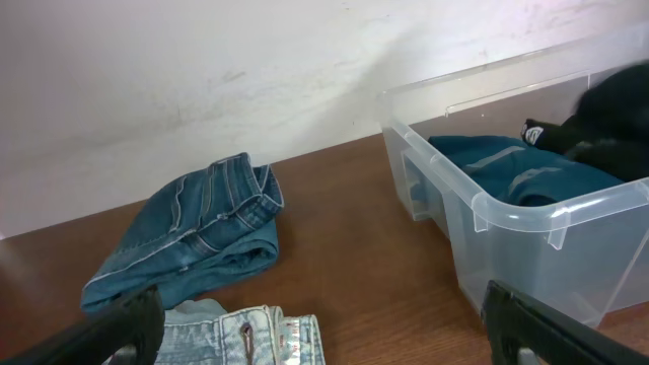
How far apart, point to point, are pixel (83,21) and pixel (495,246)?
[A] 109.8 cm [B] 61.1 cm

B

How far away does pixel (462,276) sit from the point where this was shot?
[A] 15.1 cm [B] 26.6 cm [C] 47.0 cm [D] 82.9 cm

B

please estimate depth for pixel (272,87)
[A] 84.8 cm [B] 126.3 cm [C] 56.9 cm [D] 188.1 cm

C

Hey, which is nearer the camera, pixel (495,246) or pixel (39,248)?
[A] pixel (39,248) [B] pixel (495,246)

B

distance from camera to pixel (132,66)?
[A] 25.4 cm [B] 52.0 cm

B

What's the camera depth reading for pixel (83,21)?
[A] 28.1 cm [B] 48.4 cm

B

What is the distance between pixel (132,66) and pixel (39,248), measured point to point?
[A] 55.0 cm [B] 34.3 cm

B

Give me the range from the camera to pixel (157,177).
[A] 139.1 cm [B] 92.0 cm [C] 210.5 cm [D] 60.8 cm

D

